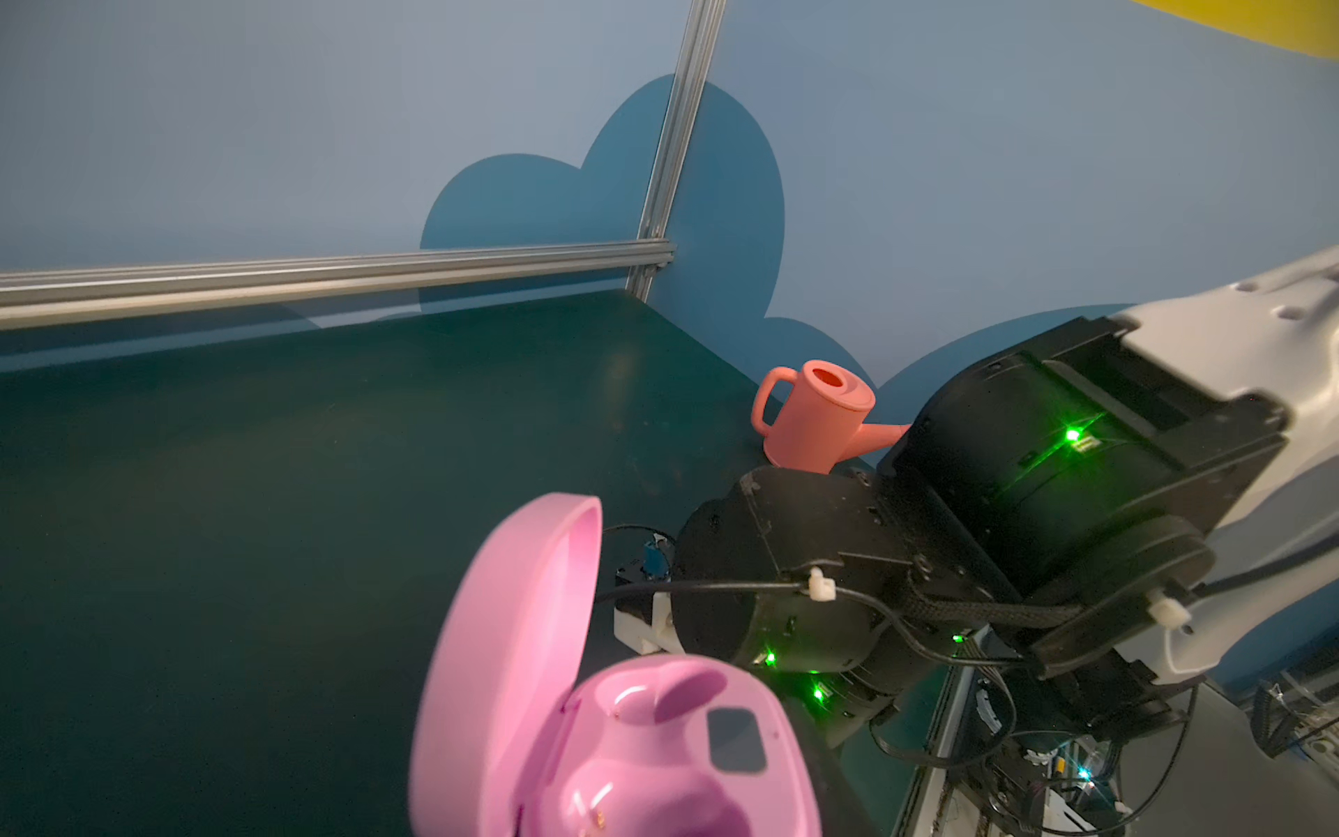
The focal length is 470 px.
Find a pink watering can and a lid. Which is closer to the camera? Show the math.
Pink watering can: at (820, 431), depth ≈ 54.4 cm
Lid: at (481, 757), depth ≈ 6.4 cm
Compare the depths: 6.4 < 54.4
Closer: lid
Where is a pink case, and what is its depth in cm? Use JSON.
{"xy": [593, 759], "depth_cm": 7.1}
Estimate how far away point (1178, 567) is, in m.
0.125
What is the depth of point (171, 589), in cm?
30.3
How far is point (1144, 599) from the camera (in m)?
0.132
